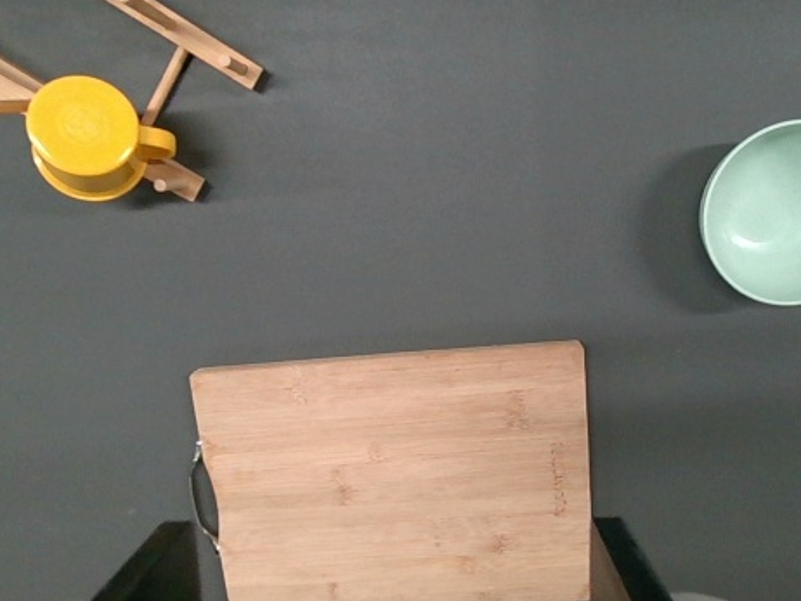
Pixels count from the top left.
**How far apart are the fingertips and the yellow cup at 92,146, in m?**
0.390 m

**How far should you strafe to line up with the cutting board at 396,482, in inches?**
left: 1.1 in

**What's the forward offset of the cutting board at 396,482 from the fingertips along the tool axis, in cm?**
40.6 cm

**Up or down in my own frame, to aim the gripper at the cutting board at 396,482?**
down

